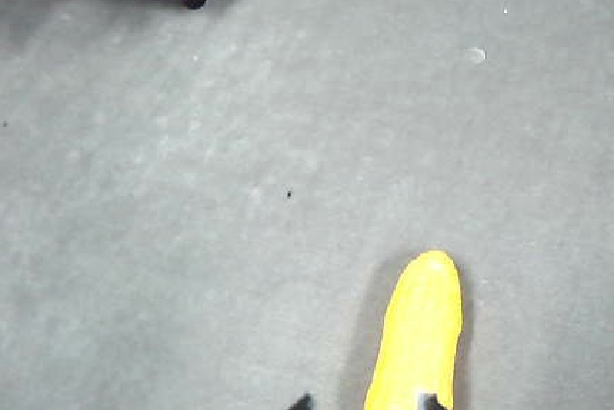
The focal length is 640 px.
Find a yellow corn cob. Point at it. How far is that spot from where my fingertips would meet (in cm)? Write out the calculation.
Where the fingertips would meet: at (373, 409), depth ≈ 13.4 cm
Yellow corn cob: at (414, 365), depth ≈ 32.1 cm
Ahead = object depth - fingertip depth = 32.1 - 13.4 = 18.7 cm
Right of the fingertips ≈ 2.0 cm
Down from the fingertips ≈ 1.4 cm
Straight-line distance = sqrt(ahead^2 + right^2 + down^2) = sqrt(18.7^2 + 2.0^2 + 1.4^2) = 18.9 cm
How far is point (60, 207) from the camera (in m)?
0.420
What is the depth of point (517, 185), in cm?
42.3
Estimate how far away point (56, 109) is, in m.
0.460
